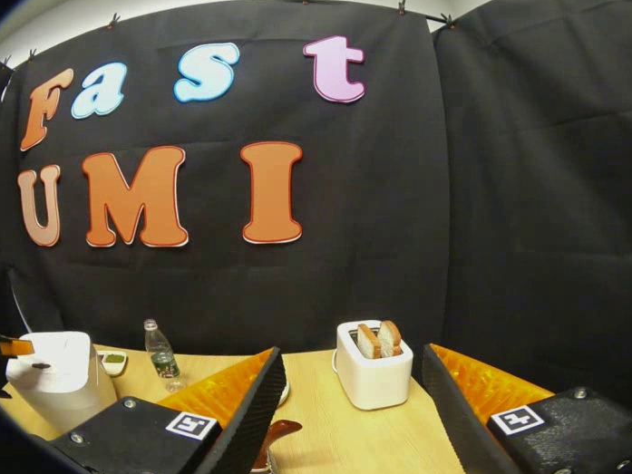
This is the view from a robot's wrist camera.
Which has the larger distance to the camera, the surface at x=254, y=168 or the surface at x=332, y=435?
the surface at x=254, y=168
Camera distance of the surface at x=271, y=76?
28.4 in
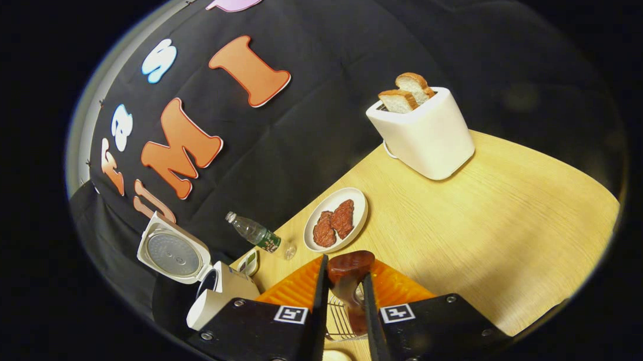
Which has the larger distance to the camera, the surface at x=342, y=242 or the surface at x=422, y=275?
the surface at x=342, y=242
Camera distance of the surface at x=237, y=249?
32.0 in
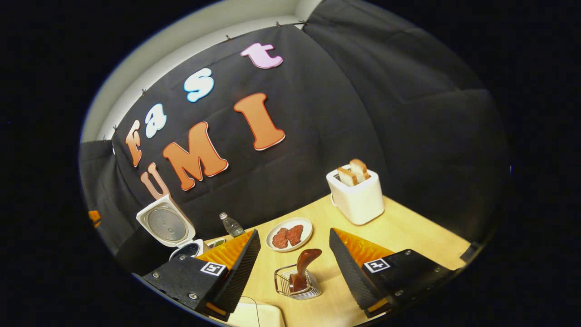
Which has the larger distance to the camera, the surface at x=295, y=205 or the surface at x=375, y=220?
the surface at x=295, y=205
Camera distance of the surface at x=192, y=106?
22.8 in
